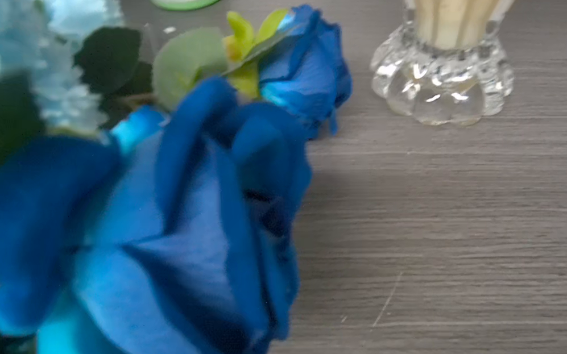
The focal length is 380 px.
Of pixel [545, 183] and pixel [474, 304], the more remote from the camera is pixel [545, 183].
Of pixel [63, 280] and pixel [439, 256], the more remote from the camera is pixel [439, 256].
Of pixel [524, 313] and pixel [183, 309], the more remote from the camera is pixel [524, 313].
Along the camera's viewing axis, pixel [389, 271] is sixteen centimetres out.
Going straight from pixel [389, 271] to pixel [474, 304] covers four centimetres.
